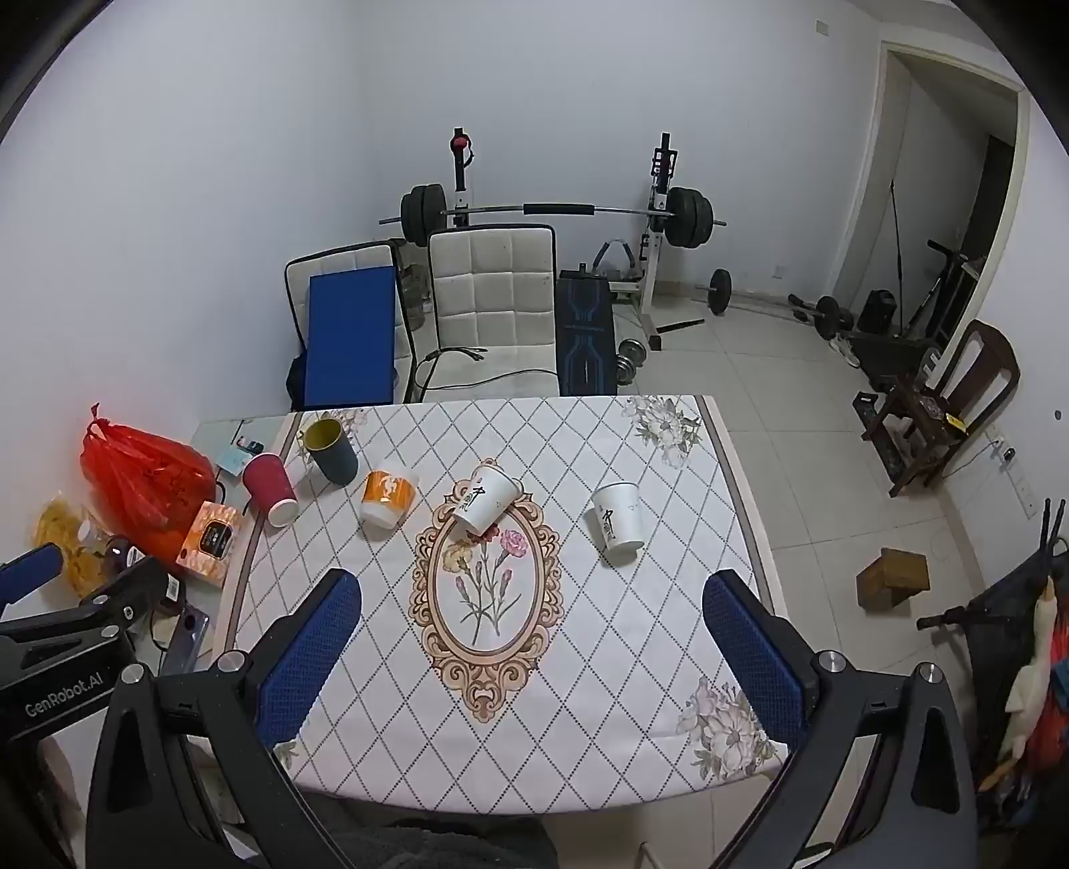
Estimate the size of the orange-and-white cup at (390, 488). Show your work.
Physical size ≈ 9.7 cm
Edges: (378, 526), (400, 462)
Size in pixels = √((400 - 378)² + (526 - 462)²) = 68 px
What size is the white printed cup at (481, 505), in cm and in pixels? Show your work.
Physical size ≈ 9.6 cm
Edges: (463, 529), (505, 474)
Size in pixels = √((505 - 463)² + (529 - 474)²) = 69 px
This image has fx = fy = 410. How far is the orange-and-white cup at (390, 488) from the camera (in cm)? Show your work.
Depth = focal length · physical size / size in pixels = 410 · 9.7 / 68 = 58.5 cm
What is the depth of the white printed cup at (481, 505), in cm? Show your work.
Depth = focal length · physical size / size in pixels = 410 · 9.6 / 69 = 57.0 cm
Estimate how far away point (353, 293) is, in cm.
108.1
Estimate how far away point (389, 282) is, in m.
1.084
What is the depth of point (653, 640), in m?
0.484
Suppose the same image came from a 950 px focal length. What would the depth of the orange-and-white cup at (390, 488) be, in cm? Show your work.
Depth = focal length · physical size / size in pixels = 950 · 9.7 / 68 = 135.5 cm
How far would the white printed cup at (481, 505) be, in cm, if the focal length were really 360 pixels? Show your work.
Depth = focal length · physical size / size in pixels = 360 · 9.6 / 69 = 50.1 cm
